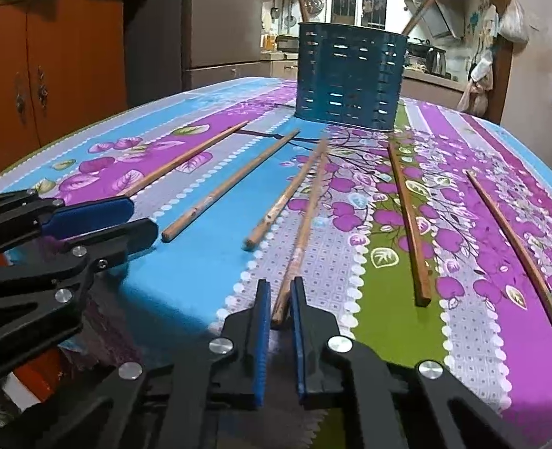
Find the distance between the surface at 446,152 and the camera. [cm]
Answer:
Around 32.5 centimetres.
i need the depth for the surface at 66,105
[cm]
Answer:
About 68.4 centimetres.
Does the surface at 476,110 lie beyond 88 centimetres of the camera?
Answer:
yes
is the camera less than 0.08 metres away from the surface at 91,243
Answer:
no
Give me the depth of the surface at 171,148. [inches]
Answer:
11.5 inches.
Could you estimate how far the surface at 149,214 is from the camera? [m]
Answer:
0.189 metres or so.
